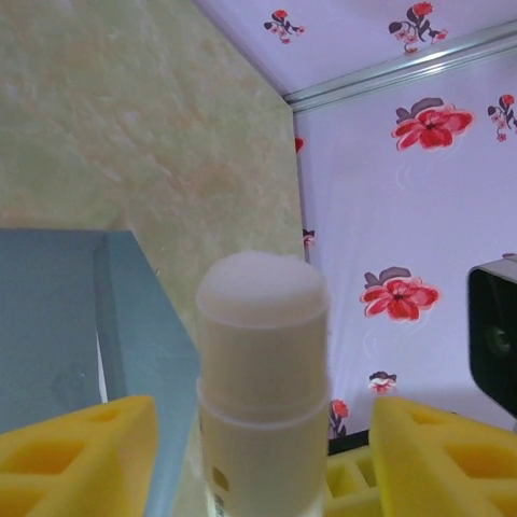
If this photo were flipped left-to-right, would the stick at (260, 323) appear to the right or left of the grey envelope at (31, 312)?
left

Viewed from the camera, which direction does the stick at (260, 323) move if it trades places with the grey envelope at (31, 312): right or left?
left

